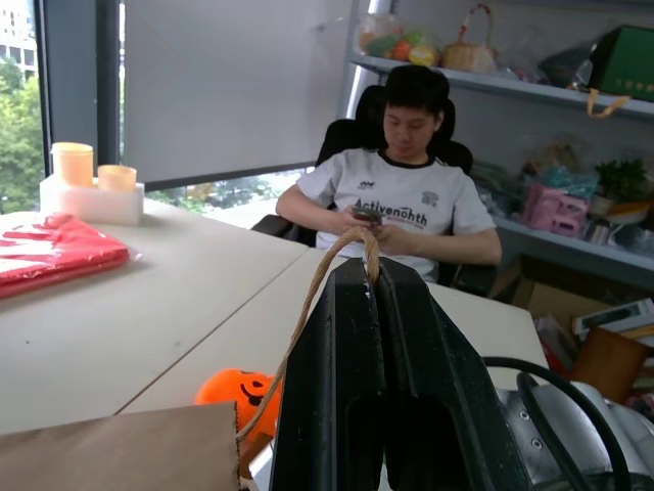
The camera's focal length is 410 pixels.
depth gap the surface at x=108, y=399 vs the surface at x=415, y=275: 25.7 centimeters
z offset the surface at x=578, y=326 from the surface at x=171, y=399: 96.5 centimeters
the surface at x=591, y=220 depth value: 140.2 centimeters
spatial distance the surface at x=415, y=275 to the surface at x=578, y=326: 150.3 centimeters
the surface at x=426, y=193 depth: 109.6 centimeters
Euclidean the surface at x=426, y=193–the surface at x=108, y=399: 92.5 centimeters
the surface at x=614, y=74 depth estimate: 117.3 centimeters
